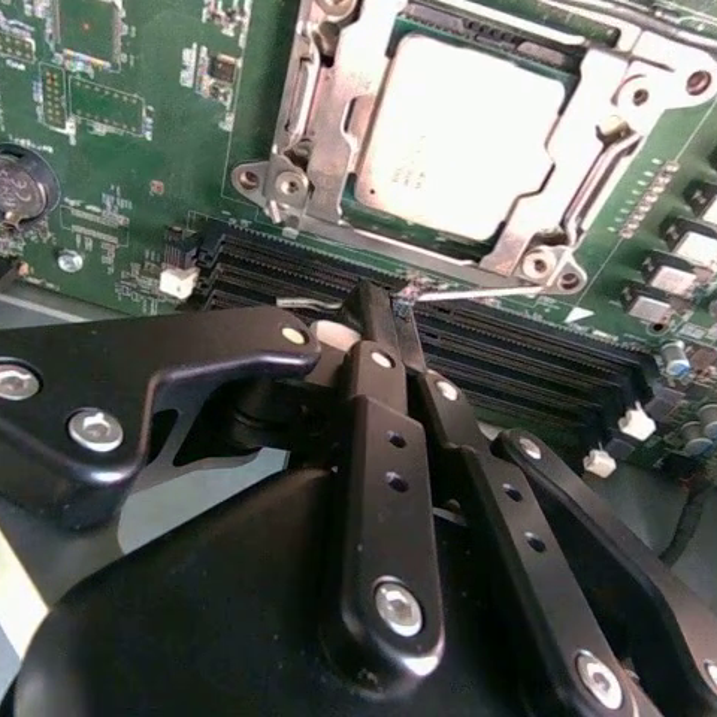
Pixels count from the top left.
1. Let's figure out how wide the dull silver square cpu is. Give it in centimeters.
4 centimeters.
